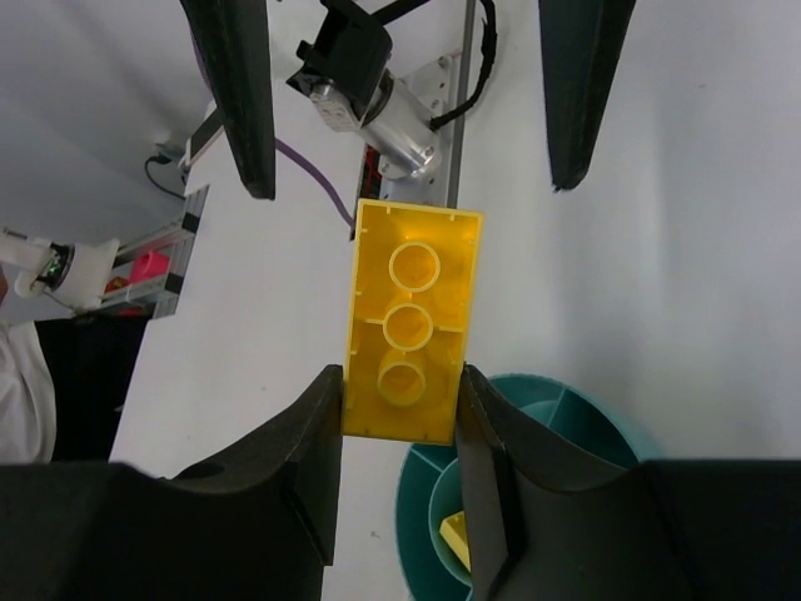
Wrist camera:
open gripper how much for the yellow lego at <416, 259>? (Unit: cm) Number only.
3.1

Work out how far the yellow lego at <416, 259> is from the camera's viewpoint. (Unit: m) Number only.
0.126

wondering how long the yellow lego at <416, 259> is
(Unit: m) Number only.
0.062

